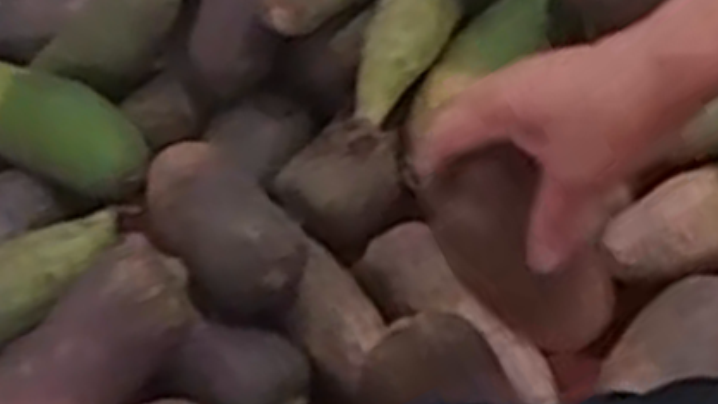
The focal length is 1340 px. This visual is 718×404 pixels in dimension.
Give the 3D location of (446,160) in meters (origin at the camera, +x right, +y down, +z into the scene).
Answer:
(0.040, -0.019, 0.612)

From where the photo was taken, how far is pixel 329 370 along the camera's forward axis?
2.609 feet

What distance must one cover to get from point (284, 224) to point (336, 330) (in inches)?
2.95

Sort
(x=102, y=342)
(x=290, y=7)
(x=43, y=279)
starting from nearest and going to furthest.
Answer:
(x=102, y=342) < (x=43, y=279) < (x=290, y=7)

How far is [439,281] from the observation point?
79.3 cm

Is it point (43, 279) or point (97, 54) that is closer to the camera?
point (43, 279)

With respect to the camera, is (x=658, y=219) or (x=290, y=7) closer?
(x=658, y=219)

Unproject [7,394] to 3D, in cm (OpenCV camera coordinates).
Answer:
(-18.1, 9.9, 69.7)

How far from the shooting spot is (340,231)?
2.888ft

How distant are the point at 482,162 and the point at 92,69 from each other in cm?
42.5

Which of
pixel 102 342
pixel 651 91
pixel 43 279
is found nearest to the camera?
pixel 651 91

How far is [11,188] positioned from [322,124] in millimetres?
218

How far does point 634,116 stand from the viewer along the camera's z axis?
1.814 ft

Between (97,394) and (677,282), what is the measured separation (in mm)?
342

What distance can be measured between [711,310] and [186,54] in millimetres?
394

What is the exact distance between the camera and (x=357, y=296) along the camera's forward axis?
2.691 ft

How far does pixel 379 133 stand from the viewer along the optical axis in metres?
0.877

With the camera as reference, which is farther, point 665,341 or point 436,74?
point 436,74

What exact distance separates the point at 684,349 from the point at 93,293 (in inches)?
12.72

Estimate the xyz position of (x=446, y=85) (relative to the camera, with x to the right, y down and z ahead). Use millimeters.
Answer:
(58, -77, 883)

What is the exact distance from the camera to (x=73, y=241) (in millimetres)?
803

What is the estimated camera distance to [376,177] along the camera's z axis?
880 millimetres

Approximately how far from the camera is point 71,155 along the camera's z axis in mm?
875
